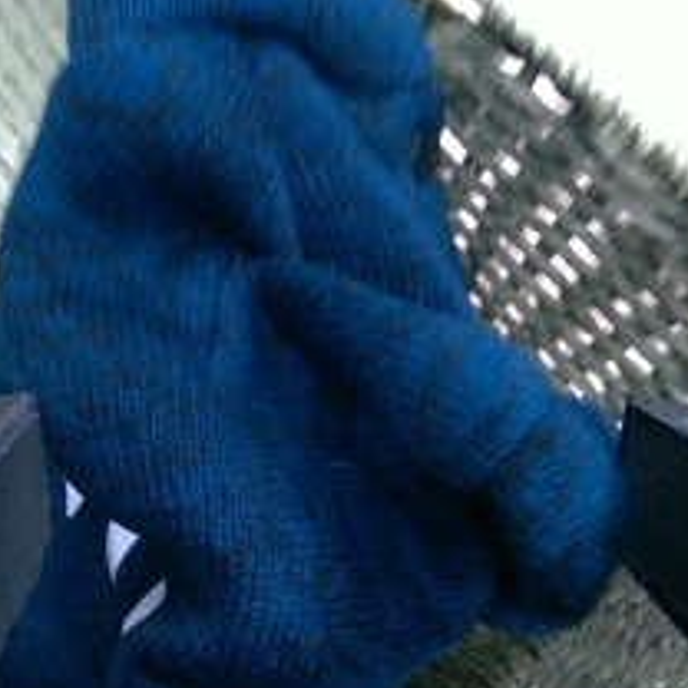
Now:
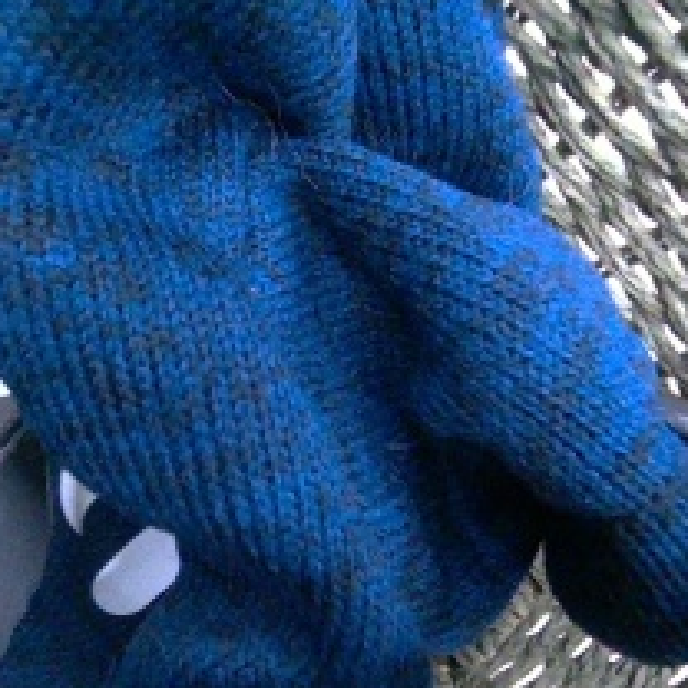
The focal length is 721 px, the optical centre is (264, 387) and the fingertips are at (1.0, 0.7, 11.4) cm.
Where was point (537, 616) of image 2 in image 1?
[532, 681]
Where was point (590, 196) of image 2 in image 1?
[539, 320]
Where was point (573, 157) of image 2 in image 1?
[521, 290]
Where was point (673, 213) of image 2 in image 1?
[600, 332]
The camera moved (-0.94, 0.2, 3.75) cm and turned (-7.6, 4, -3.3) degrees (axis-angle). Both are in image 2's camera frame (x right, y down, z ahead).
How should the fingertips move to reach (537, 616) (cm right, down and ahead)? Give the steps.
In image 1: (532, 681)
Lens distortion: small
Without the rotation = (532, 681) rotated by (7.6, -4, 3.3) degrees = (452, 582)
Parallax in x = 452 - 537 = -85 px
Pixels from centre = 452 - 264 = 188 px
Depth = (focal length · move right - pixels from centre · move ahead) / parallax = (721 · (-0.94) - 188 · 3.75) / (-85) = (-677.74 - 705) / (-85) = -1382.74 / (-85) = 16.3 cm
Right of the camera = (x - centre x) · depth / focal length = (537 - 264) · 16.3 / 721 = 6.2 cm
Down from the camera = (y - centre y) · depth / focal length = (616 - 387) · 16.3 / 721 = 5.2 cm
From the fingertips = (right, down, depth) - fingertips = (6.2, 5.2, 16.3) - (1.0, 0.7, 11.4) = (5.2, 4.5, 4.9) cm
Is that point where the fingertips would close? no
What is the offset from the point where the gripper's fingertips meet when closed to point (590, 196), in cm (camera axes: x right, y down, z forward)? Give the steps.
In image 1: (539, 320)
Lens distortion: small
Without the rotation = (539, 320) rotated by (7.6, -4, 3.3) degrees = (494, 239)
Parallax in x = 494 - 590 = -96 px
Pixels from centre = 494 - 264 = 230 px
Depth = (focal length · move right - pixels from centre · move ahead) / parallax = (721 · (-0.94) - 230 · 3.75) / (-96) = (-677.74 - 862.5) / (-96) = -1540.24 / (-96) = 16.0 cm
Right of the camera = (x - centre x) · depth / focal length = (590 - 264) · 16.0 / 721 = 7.2 cm
Down from the camera = (y - centre y) · depth / focal length = (196 - 387) · 16.0 / 721 = -4.2 cm
From the fingertips = (right, down, depth) - fingertips = (7.2, -4.2, 16.0) - (1.0, 0.7, 11.4) = (6.2, -4.9, 4.6) cm
Is that point where the fingertips would close? no
